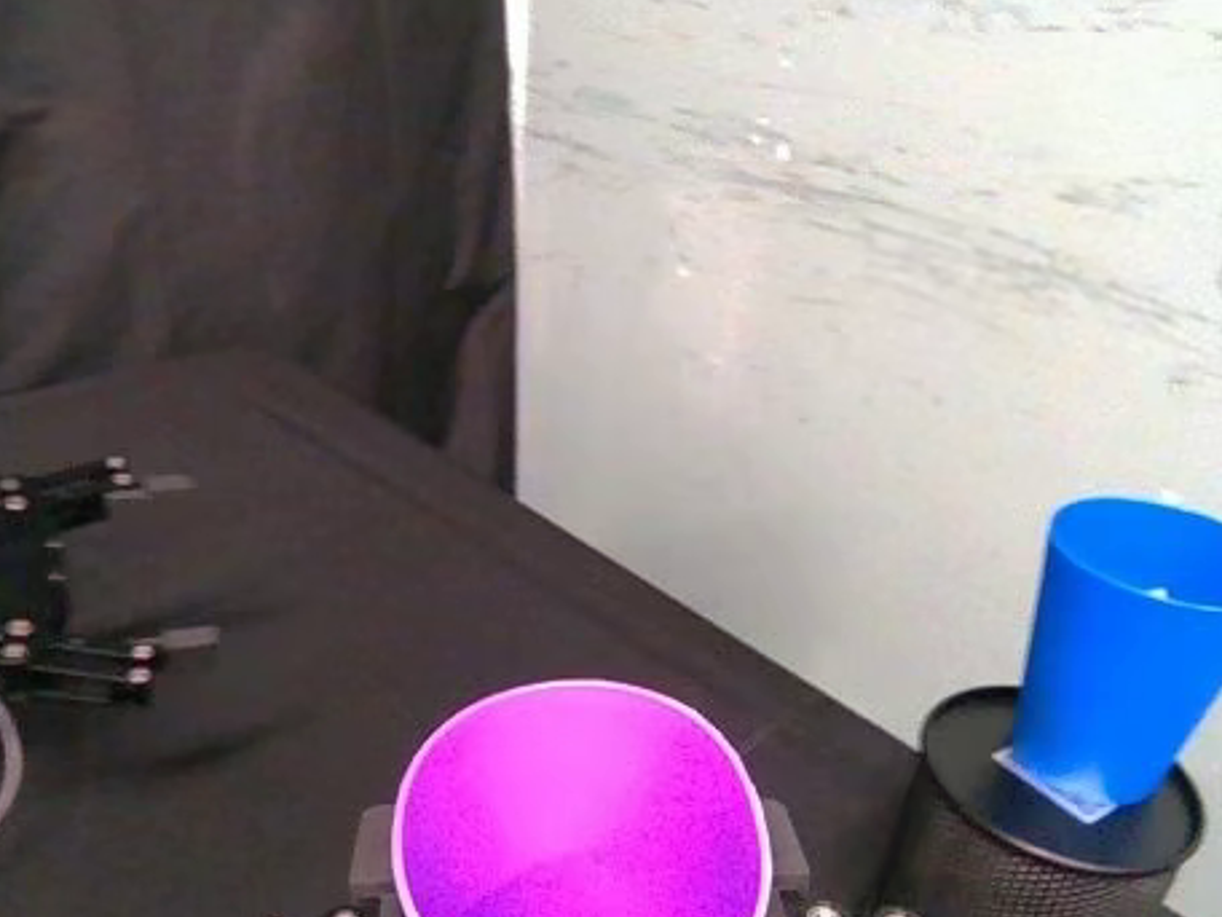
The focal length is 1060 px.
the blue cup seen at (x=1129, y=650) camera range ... 30cm
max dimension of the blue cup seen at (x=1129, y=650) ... 10cm
